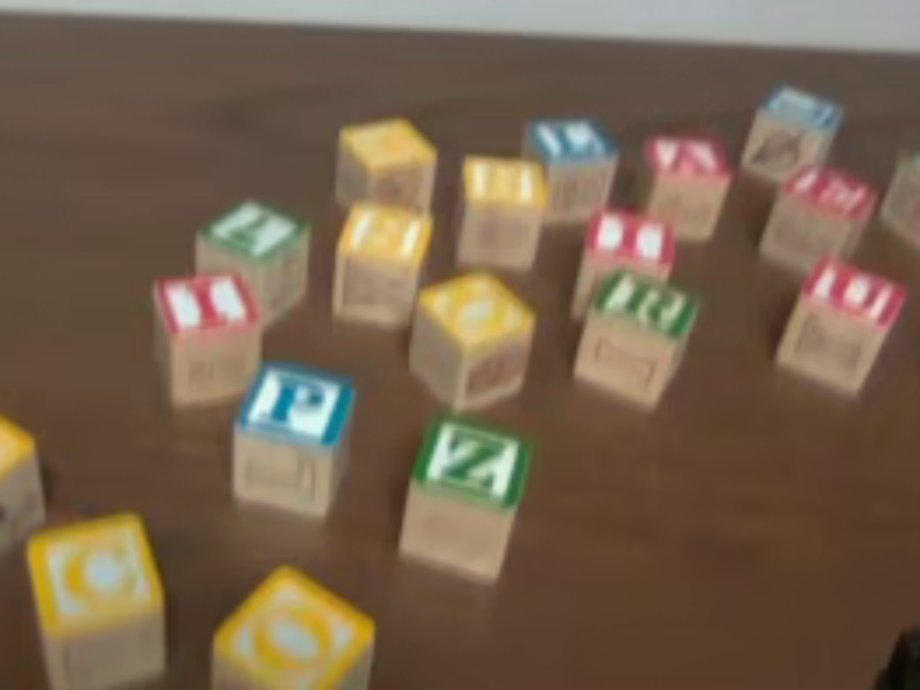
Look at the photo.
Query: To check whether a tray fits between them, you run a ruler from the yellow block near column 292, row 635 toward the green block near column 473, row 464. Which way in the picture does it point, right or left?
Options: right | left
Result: right
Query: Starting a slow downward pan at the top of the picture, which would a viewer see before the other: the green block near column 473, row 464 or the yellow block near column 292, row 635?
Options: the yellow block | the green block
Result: the green block
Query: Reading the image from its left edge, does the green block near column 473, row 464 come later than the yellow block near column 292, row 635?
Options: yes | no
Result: yes
